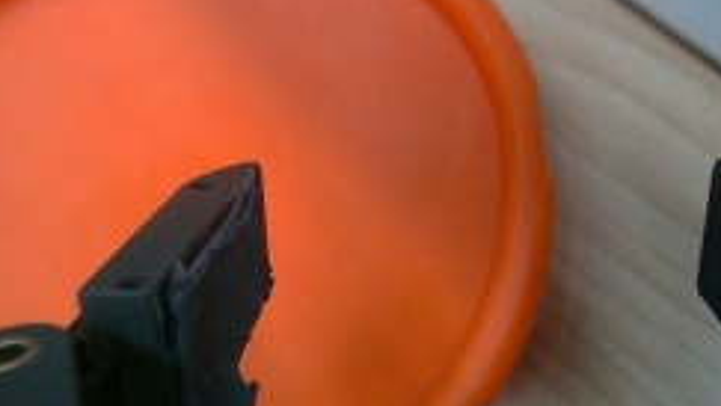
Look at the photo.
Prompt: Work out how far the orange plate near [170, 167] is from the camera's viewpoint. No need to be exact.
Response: about 14 cm

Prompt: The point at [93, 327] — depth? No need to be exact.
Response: about 7 cm

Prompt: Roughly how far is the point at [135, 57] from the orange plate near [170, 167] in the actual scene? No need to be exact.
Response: about 4 cm

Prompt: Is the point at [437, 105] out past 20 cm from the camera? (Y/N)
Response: N

